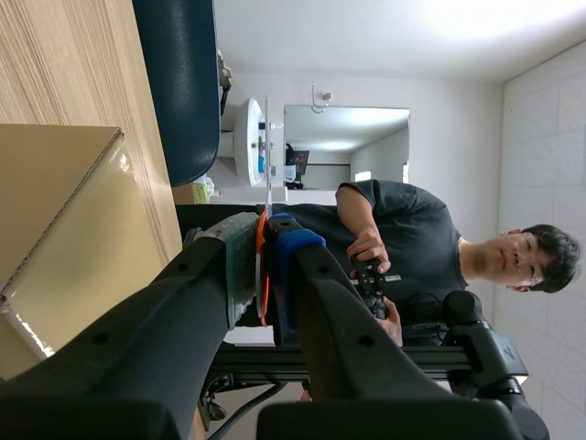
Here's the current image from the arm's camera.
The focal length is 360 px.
the surface at 402,33 camera depth	1.9 m
distance from camera to the surface at 398,145	2.7 m
the surface at 71,93 depth value	0.3 m
more distant of the surface at 550,356 / the surface at 535,16	The surface at 550,356
the surface at 138,145 camera depth	0.4 m
